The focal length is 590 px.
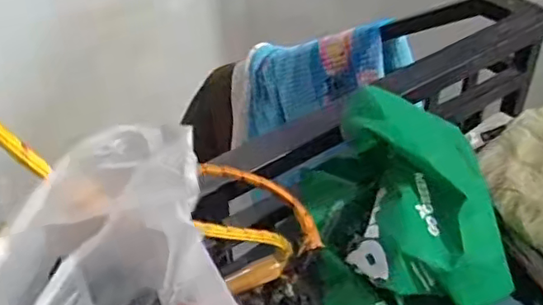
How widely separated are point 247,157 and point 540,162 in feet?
1.527

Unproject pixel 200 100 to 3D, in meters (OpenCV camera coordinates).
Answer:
(-0.308, -0.228, 2.554)

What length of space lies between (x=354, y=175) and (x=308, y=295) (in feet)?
0.642

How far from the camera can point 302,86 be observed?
200.1 cm

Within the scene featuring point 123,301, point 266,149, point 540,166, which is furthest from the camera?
point 266,149

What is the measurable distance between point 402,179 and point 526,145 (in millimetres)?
261

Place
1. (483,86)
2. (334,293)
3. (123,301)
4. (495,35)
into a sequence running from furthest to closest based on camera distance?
(483,86), (495,35), (334,293), (123,301)

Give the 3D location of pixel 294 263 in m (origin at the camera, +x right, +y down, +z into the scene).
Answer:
(0.031, 0.157, 0.845)

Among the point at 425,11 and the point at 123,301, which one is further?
the point at 425,11

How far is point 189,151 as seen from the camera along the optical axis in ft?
1.302

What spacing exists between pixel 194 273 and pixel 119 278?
0.058m

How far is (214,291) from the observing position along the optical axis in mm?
455

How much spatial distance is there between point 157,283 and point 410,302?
0.446 m

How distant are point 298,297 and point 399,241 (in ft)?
0.577

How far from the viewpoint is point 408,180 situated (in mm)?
860

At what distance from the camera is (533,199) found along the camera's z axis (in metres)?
0.883

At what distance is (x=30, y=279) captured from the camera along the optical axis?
17.49 inches

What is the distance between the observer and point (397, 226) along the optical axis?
776 millimetres

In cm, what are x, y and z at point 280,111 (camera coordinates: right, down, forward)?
(2.8, -14.6, 211.3)

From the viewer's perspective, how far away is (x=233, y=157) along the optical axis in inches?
40.66

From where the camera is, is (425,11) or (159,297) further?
(425,11)

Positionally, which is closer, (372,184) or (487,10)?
(372,184)

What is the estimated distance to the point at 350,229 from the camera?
3.019ft
